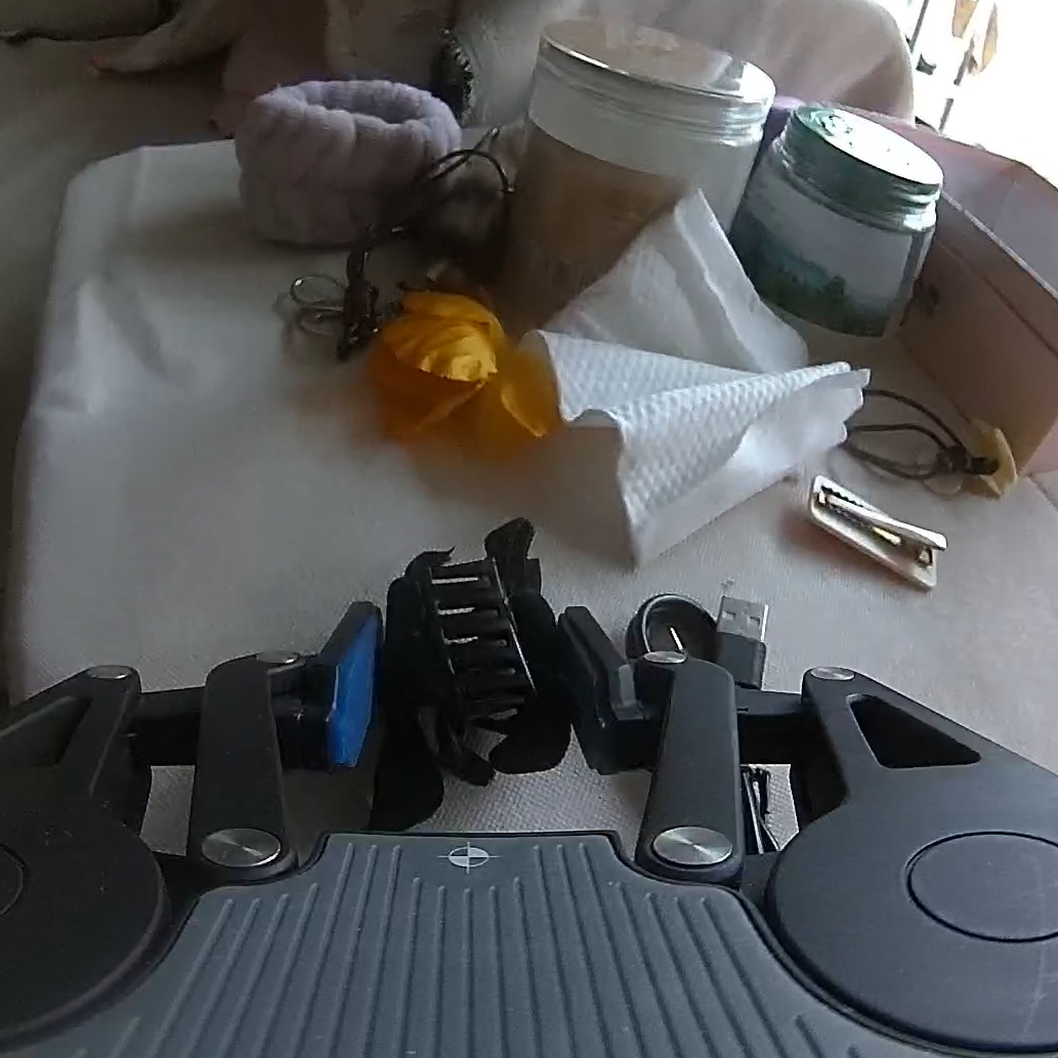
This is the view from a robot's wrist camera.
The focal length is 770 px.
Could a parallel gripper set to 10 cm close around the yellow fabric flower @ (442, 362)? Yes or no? yes
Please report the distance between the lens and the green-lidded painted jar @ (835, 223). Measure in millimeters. 243 mm
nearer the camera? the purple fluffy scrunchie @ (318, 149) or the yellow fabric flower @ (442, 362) the yellow fabric flower
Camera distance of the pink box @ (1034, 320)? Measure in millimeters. 228 mm
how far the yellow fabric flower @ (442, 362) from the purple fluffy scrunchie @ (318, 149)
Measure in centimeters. 11.0 cm
